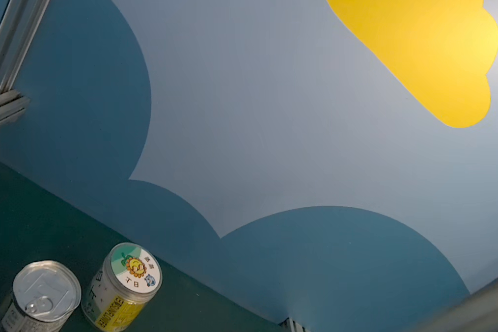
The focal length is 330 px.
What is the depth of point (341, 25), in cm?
50.2
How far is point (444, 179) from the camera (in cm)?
59.7
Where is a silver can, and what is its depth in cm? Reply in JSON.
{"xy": [40, 304], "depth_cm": 35.5}
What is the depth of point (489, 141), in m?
0.565
